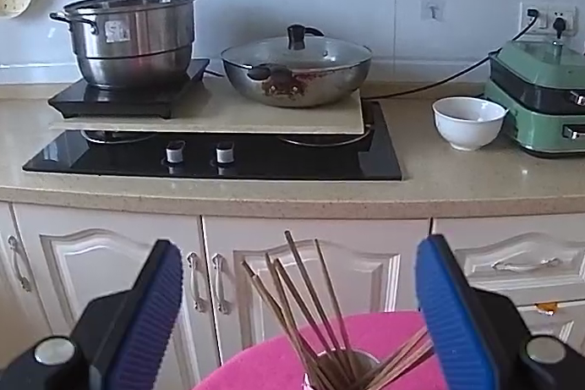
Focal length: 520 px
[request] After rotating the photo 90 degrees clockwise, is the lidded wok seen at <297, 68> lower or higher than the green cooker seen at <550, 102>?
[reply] higher
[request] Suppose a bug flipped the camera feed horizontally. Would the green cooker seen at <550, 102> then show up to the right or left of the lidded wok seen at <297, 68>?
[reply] left
